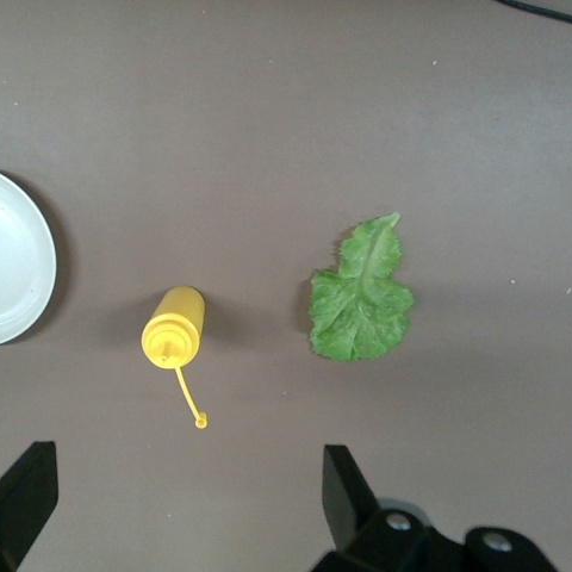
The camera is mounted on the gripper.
the yellow squeeze bottle near (172, 333) lateral offset relative to the gripper: 2.9 centimetres left
the lettuce leaf near (358, 309) lateral offset relative to the gripper: 16.0 centimetres right
forward reach from fingertips to the lettuce leaf near (358, 309): 34.2 centimetres
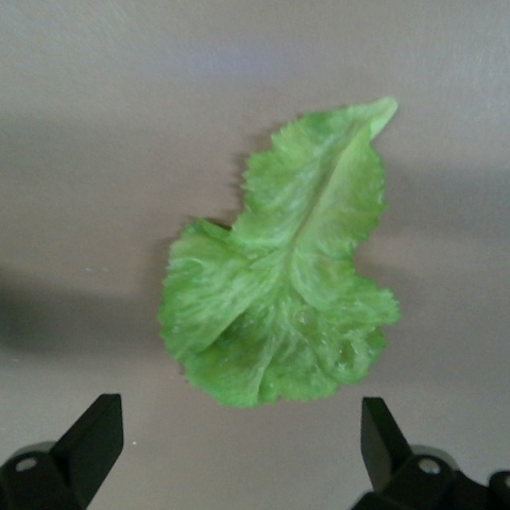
the lettuce leaf near (268, 316) lateral offset relative to the gripper: 0.9 centimetres right
forward reach from fingertips to the lettuce leaf near (268, 316): 4.5 centimetres
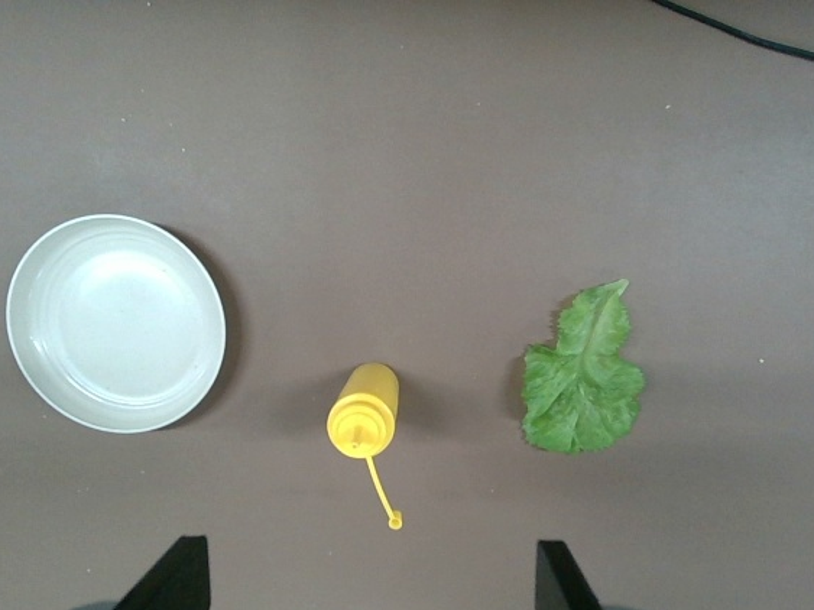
the yellow squeeze bottle near (360, 419) lateral offset relative to the gripper: 2.4 centimetres left
forward reach from fingertips to the yellow squeeze bottle near (360, 419): 21.9 centimetres
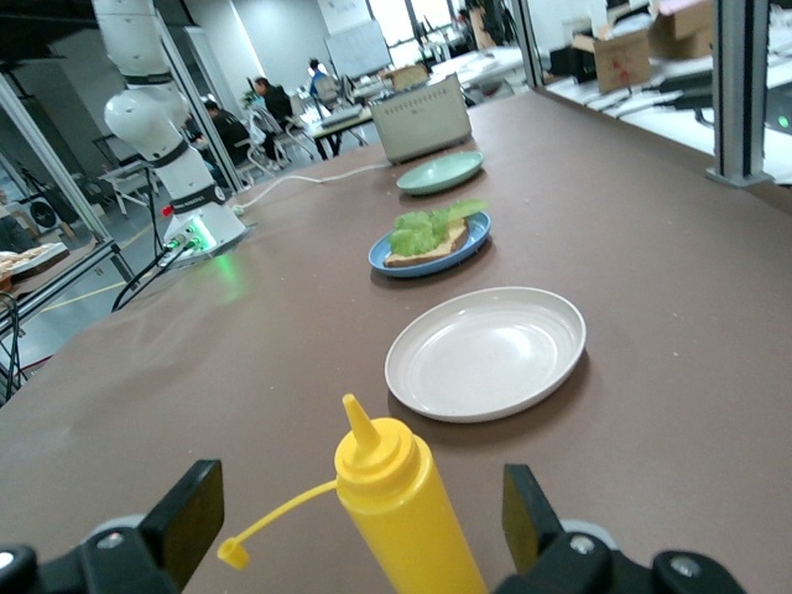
the plate near (488, 353) lateral offset relative to the gripper: 10.4 centimetres right
forward reach from fingertips to the plate near (488, 353): 32.1 centimetres
